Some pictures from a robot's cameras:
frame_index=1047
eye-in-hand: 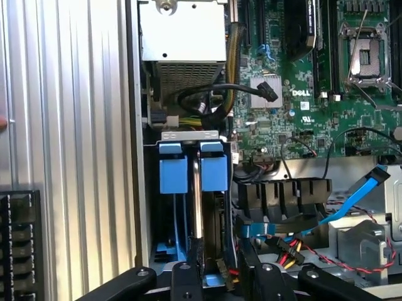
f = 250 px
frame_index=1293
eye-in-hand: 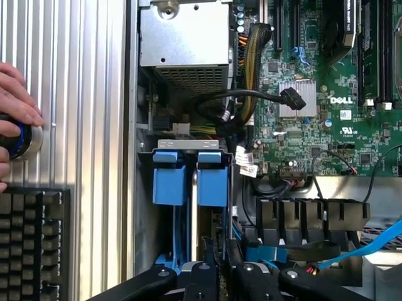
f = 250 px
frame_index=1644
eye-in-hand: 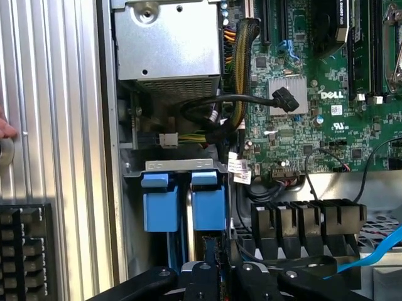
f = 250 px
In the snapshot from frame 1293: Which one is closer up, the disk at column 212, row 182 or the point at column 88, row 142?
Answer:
The disk at column 212, row 182 is closer to the camera.
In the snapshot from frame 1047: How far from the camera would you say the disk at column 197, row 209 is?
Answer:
Its depth is about 7.9 inches.
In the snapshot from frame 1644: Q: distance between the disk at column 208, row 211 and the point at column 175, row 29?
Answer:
The distance is about 4.6 inches.
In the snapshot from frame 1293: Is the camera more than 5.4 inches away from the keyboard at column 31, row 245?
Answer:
Yes.
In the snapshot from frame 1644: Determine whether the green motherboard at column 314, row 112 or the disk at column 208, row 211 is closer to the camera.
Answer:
The disk is closer to the camera.
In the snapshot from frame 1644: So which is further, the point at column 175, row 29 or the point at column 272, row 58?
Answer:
The point at column 272, row 58 is deeper.
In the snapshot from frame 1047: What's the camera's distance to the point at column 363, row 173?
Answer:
The point at column 363, row 173 sits about 14.8 inches away.
